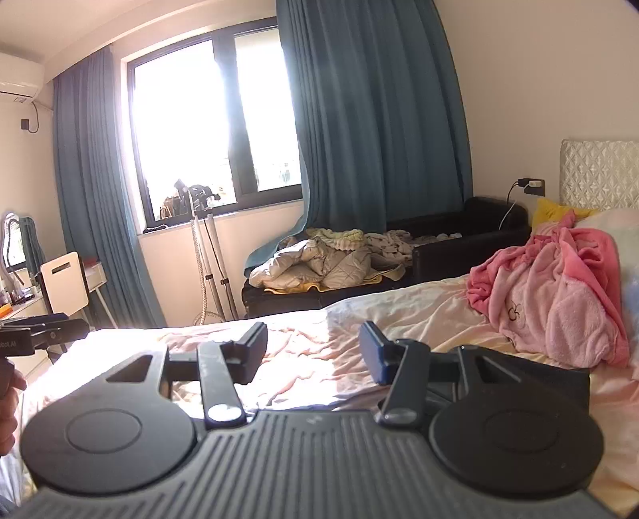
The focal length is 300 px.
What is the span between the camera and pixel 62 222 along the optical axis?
1714mm

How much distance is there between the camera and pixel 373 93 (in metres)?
1.674

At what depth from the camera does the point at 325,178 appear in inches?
70.30

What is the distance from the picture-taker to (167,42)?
5.251 ft

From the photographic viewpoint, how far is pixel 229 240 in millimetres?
1941

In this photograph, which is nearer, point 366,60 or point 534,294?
point 534,294

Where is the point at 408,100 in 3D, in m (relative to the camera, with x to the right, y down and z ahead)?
(0.629, -1.030, 1.691)

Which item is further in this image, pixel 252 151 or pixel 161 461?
pixel 252 151

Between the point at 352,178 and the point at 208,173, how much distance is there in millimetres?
1034

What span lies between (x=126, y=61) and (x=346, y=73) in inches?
67.63

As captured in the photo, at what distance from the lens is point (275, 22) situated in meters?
1.659

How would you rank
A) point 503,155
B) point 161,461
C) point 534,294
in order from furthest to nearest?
1. point 503,155
2. point 534,294
3. point 161,461

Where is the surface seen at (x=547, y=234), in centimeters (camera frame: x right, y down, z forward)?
(78.6, -7.4, 76.8)

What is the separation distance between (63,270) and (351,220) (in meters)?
1.788

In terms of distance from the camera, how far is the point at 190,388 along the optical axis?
0.594 metres

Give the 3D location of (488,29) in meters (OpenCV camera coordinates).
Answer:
(0.997, -1.293, 1.088)

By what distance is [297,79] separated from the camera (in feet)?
5.278

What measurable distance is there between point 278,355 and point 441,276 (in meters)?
0.882

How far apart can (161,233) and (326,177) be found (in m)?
1.198

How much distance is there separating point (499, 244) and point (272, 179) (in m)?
1.501

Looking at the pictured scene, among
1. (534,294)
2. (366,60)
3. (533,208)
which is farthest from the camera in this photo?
(366,60)

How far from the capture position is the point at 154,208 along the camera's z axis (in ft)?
6.772
